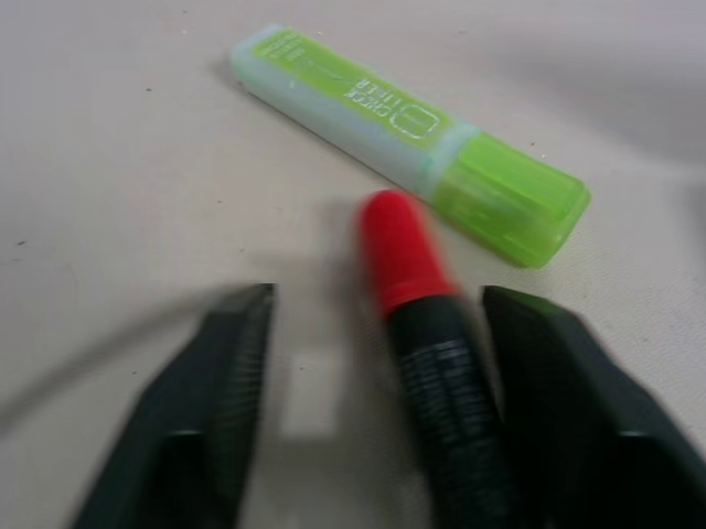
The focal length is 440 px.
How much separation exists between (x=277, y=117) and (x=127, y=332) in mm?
83

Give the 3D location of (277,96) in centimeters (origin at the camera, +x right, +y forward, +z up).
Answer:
(-2.4, 13.7, 5.4)

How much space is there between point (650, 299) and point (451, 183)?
6.1 cm

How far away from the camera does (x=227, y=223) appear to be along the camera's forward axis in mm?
123

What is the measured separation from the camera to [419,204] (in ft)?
0.414

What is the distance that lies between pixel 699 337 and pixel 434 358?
7.6 centimetres

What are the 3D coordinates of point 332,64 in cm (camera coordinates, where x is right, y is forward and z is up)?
(-0.6, 13.6, 6.4)

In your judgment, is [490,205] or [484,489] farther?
[490,205]

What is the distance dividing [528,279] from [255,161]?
0.088m

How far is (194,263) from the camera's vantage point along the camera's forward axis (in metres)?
0.115

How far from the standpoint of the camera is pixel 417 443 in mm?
82

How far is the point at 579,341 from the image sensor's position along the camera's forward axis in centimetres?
7.0

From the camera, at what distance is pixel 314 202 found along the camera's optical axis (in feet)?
0.420

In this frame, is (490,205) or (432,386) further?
(490,205)

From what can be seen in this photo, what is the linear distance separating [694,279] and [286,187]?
0.117 metres

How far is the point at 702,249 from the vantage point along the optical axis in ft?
0.402

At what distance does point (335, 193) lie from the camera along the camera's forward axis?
130 millimetres

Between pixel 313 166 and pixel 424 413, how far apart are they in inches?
3.27

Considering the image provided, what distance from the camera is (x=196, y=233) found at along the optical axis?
12.0 centimetres

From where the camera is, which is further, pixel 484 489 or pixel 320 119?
pixel 320 119

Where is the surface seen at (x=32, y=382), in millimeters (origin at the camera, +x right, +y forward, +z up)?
(-72, 96, -26)
